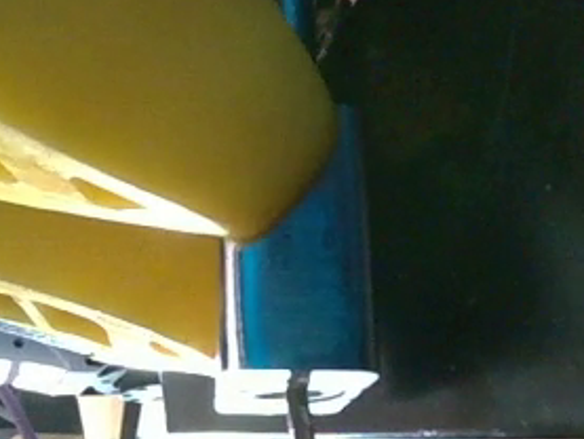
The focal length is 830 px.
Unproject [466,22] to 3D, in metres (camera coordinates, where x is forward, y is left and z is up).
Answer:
(0.079, -0.017, 0.019)

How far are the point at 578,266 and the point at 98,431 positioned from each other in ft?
3.75

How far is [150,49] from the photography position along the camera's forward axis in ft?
0.23

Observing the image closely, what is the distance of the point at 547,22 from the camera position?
0.225 ft

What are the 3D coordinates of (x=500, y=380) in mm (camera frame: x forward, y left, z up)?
(74, -19, -15)

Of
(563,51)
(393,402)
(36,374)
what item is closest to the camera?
(563,51)

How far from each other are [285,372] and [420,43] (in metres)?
0.04

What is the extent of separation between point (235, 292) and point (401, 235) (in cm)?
2.2

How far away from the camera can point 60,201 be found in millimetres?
78

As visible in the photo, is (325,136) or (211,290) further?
(211,290)

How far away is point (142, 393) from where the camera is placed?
475mm

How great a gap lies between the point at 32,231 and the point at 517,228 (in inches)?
2.54

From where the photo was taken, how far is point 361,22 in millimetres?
99

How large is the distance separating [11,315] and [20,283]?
17 mm

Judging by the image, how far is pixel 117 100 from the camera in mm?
70

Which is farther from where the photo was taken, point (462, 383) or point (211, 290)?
point (211, 290)

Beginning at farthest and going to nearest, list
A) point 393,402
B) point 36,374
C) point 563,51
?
point 36,374 → point 393,402 → point 563,51

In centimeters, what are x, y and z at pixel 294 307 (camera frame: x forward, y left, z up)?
(7.5, 0.0, -0.8)

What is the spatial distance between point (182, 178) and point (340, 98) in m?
0.04

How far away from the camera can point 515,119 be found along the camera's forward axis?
73mm

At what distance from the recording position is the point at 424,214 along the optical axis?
0.281 ft

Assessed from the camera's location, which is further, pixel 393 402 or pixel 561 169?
pixel 393 402

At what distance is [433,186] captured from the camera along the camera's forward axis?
84 mm
